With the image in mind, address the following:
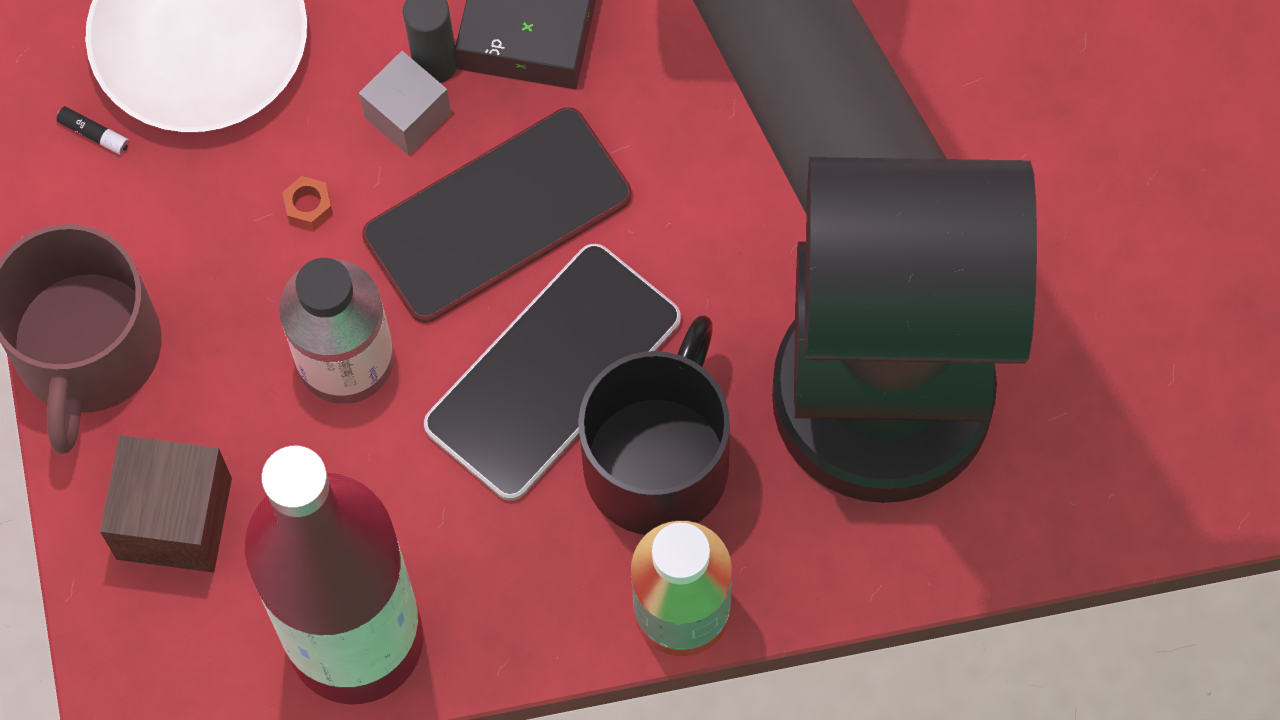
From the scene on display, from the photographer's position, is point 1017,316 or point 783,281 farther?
point 783,281

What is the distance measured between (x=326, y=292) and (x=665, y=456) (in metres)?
0.222

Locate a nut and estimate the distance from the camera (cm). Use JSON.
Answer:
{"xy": [307, 189], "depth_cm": 199.0}

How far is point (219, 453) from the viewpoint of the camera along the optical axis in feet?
6.210

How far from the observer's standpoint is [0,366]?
115.78 inches

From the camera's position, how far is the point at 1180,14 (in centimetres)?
202.6

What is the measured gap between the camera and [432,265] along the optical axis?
6.473ft

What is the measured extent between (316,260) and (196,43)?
23.4 centimetres

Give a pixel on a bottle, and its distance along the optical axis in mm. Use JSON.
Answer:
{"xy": [337, 330], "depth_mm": 1866}

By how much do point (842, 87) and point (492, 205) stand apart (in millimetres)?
372

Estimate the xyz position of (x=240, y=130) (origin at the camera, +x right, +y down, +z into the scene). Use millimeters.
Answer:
(-234, -134, 2012)

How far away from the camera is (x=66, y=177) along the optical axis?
6.575 feet

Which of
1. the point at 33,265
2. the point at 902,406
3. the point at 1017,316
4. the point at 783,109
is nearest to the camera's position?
the point at 1017,316

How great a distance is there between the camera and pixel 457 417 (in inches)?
76.47

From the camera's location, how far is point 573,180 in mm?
1989

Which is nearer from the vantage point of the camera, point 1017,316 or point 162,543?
point 1017,316

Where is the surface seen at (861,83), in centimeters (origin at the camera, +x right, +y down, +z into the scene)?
(10.7, -13.4, 166.5)

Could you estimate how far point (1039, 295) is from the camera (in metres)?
1.969

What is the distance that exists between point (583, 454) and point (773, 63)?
281mm
